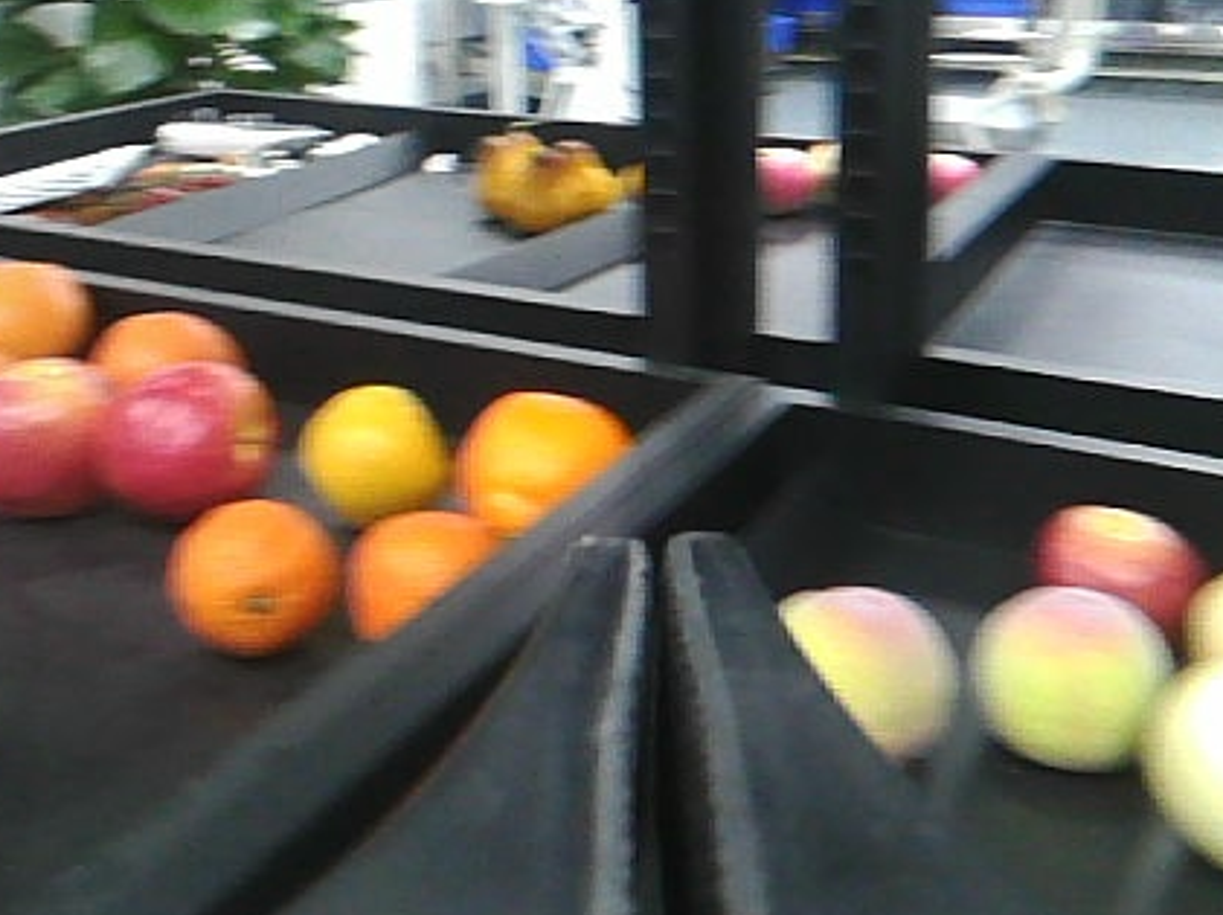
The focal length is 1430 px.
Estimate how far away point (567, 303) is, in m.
1.05
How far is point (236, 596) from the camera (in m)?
0.67
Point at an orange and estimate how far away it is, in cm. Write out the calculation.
Location: (257, 570)
Opposite edges: (196, 518), (309, 631)
Apparent span = sqrt((309 - 196)^2 + (631 - 518)^2) = 160 px
Actual span: about 7.8 cm
Depth = focal length * actual span / apparent span = 1430 * 7.8 / 160 = 69.7 cm
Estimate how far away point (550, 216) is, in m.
1.50
